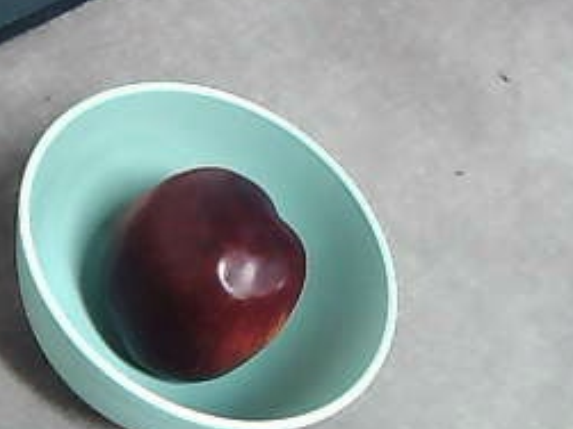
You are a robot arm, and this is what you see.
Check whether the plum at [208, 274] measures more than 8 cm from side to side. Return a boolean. False
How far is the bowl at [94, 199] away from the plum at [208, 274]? 6.5 cm.
